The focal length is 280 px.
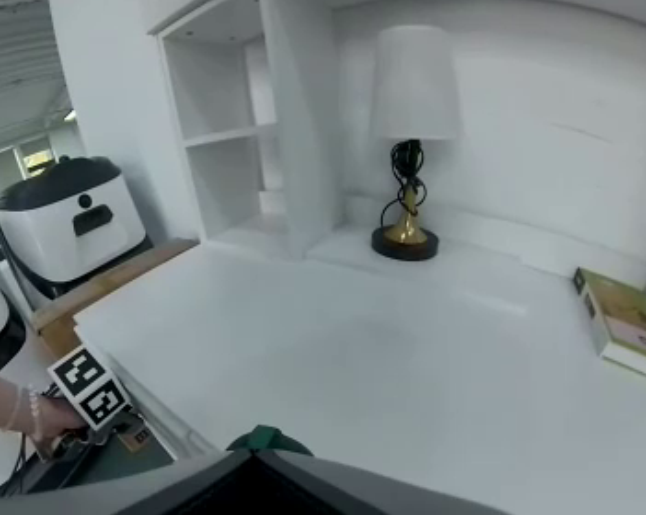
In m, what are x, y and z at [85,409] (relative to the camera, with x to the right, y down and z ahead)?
(-0.276, 0.171, 0.217)

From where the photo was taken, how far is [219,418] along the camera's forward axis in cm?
23.5

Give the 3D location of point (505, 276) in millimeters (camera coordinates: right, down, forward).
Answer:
(336, 24, 489)

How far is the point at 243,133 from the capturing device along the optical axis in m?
0.489

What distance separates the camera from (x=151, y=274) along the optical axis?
53.2cm

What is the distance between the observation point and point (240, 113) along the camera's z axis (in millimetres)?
694

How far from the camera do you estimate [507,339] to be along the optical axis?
1.156 ft

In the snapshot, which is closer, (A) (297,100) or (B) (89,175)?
(A) (297,100)

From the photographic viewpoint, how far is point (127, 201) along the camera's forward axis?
3.224 ft

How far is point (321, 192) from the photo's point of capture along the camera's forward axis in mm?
588

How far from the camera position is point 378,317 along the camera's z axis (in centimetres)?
39.5

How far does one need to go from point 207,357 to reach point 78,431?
0.676 ft

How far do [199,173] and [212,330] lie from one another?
0.411 m

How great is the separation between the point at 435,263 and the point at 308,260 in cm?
24.1

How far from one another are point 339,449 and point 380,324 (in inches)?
7.55

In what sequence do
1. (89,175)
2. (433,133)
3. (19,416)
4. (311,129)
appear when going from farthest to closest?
(89,175) > (311,129) > (433,133) > (19,416)

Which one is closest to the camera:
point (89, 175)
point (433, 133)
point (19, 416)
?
point (19, 416)

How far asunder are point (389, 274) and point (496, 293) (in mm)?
181

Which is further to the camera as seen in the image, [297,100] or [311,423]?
[297,100]

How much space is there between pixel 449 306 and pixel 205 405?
0.371m

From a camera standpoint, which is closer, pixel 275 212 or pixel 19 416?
pixel 19 416

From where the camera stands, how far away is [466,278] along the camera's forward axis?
1.575ft

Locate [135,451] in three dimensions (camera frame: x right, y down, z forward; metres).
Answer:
(-0.709, 0.741, 0.740)
